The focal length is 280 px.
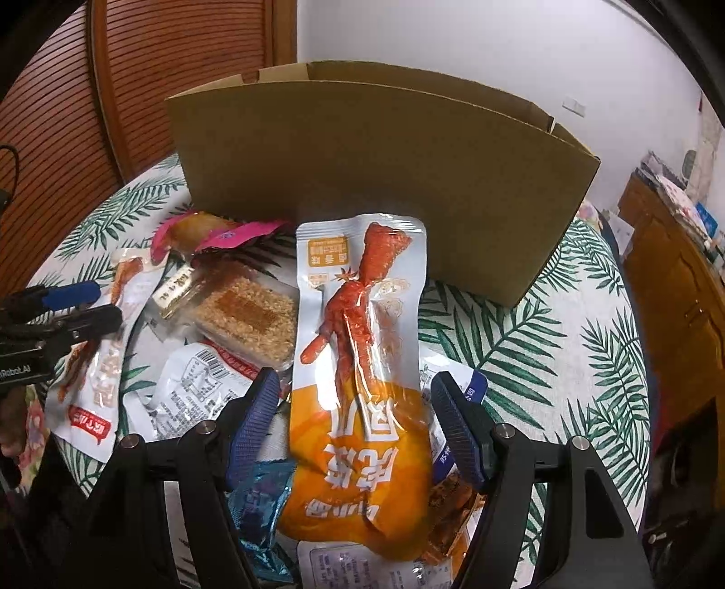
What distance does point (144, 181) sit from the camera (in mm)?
303

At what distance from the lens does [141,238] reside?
216 mm

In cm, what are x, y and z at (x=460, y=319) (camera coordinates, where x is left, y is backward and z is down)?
(-6.9, -17.3, 1.2)

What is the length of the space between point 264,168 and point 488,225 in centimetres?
15.0

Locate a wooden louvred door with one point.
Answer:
(150, 82)

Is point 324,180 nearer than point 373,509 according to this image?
No

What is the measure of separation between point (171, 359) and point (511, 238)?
0.666 ft

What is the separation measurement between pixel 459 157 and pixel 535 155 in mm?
39

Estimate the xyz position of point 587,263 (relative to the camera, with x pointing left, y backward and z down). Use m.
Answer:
(-0.254, -0.224, -0.041)

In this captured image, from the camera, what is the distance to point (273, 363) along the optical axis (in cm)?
13.0

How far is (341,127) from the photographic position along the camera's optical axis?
129mm

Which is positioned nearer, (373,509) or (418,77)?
(373,509)

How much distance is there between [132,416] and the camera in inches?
4.17

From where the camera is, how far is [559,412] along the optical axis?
131mm

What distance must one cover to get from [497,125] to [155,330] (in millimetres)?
234

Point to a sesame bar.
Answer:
[247, 317]

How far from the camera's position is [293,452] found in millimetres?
106

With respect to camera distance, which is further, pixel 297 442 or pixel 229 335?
pixel 229 335

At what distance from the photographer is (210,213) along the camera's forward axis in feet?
0.79
